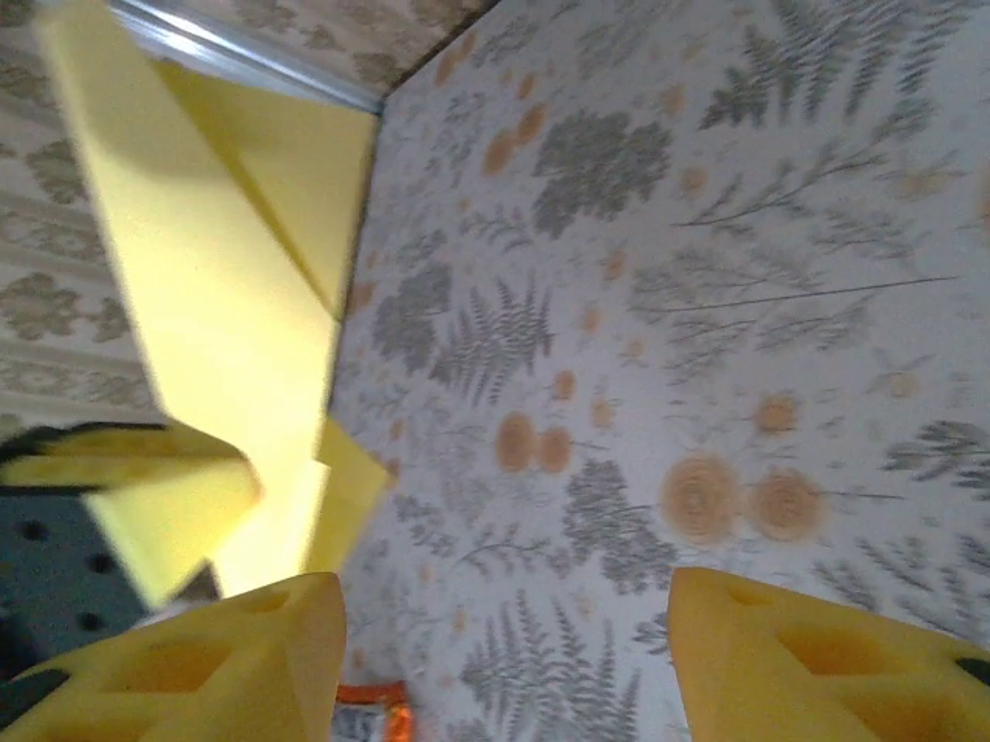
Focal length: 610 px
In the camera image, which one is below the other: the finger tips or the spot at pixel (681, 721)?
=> the spot at pixel (681, 721)
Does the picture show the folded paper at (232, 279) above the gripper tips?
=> yes
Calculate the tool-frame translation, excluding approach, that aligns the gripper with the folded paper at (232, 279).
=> 72 millimeters left, 26 millimeters up
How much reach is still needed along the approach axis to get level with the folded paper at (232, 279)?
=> 87 millimeters
